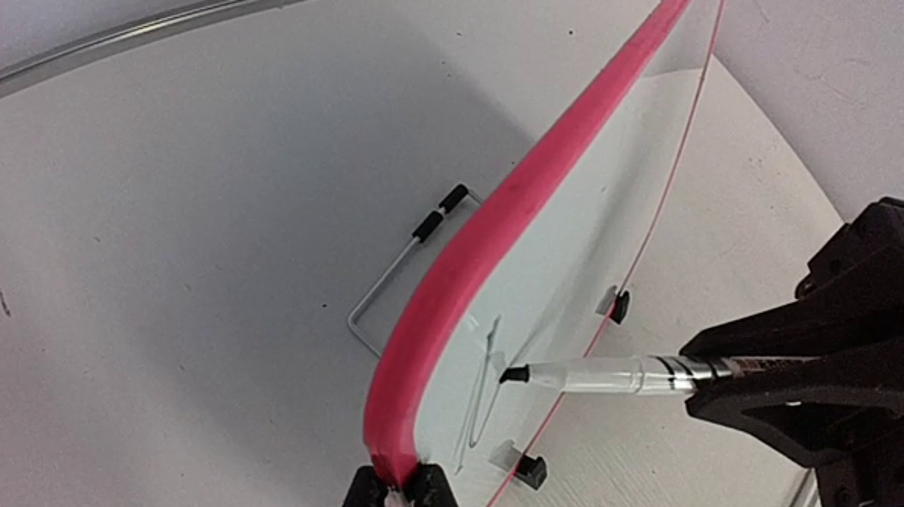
[request] need to line up on the marker at [652, 374], how much each way
Tell me briefly.
[reply] Roughly 6.1 centimetres right and 0.4 centimetres up.
[request] what's the forward distance to the marker at [652, 374] from the fingertips along the approach axis
Tell me briefly.
[reply] Around 2.5 centimetres forward.
